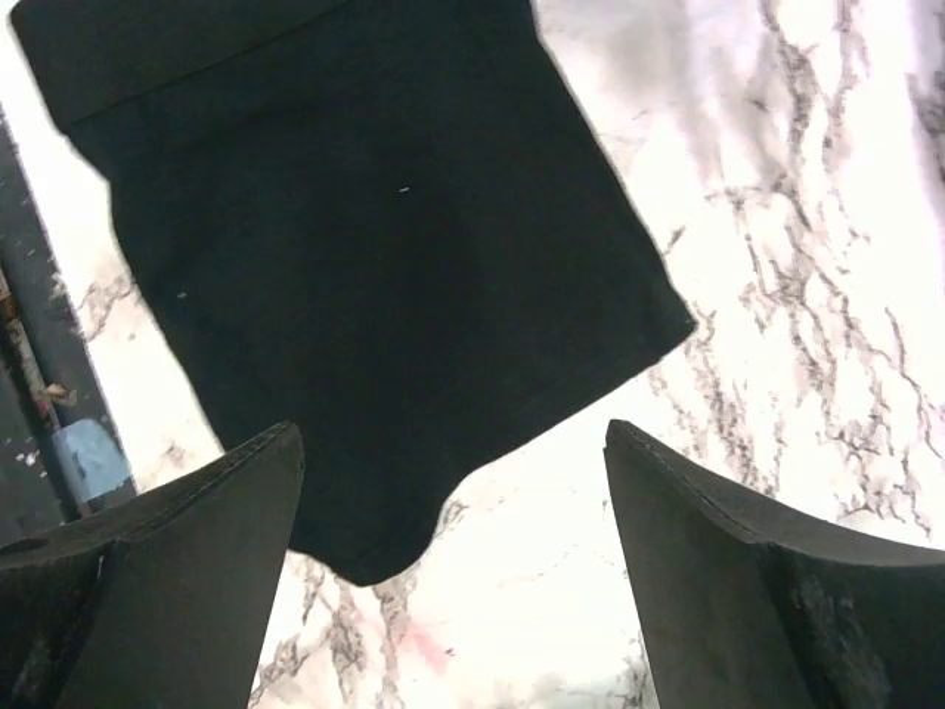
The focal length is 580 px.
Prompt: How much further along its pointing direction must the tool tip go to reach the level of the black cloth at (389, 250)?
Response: 9.4 cm

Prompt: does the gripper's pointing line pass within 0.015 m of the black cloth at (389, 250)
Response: no

